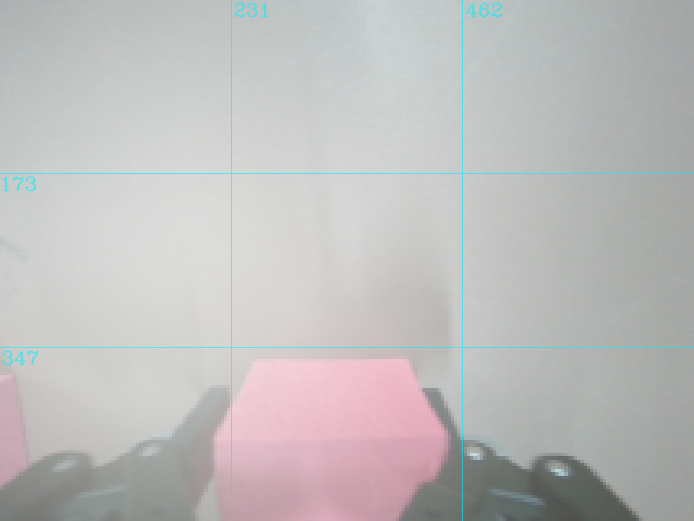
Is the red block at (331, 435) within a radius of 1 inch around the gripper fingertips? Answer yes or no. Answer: no
